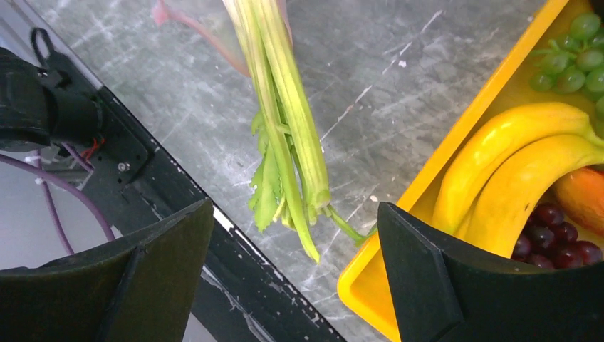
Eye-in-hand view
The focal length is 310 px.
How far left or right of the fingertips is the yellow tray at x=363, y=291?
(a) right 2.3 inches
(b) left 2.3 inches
(a)
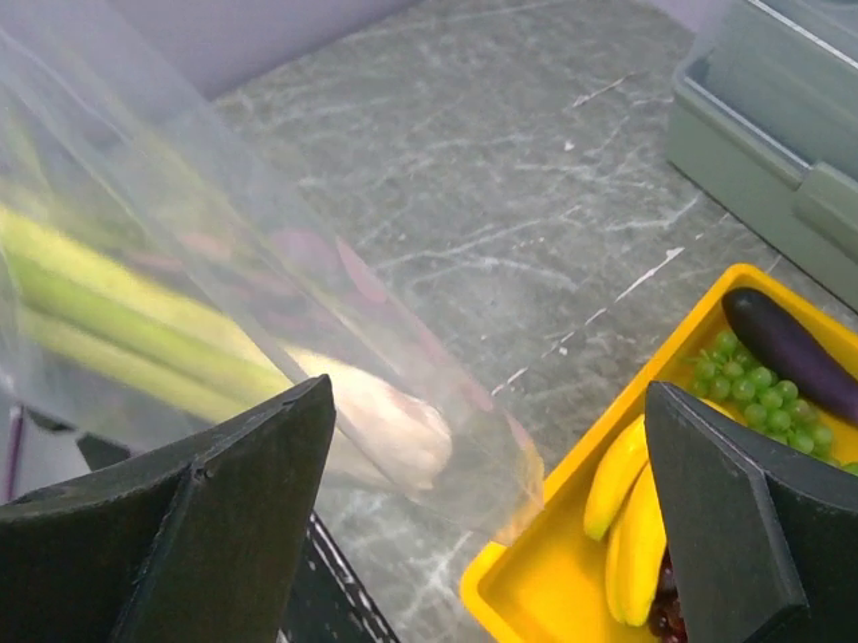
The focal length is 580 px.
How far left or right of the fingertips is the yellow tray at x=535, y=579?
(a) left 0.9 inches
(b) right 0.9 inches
(b)
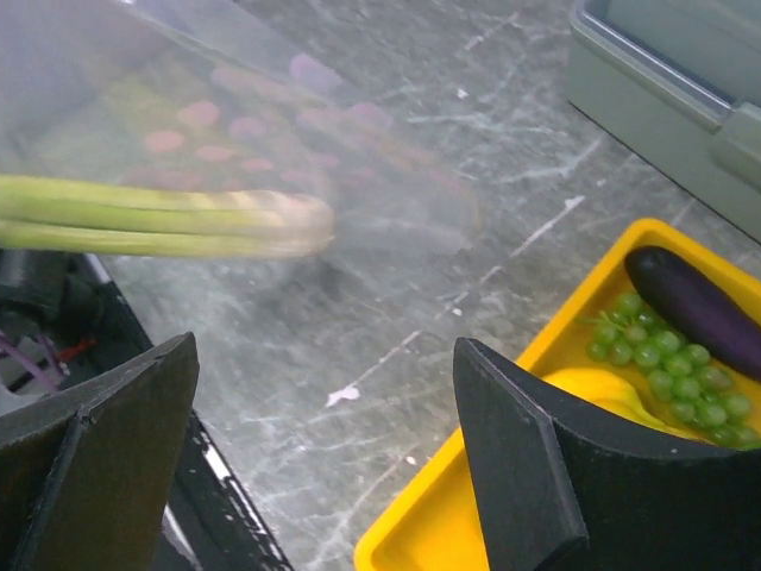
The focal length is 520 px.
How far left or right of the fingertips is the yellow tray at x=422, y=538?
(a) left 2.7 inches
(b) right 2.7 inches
(b)
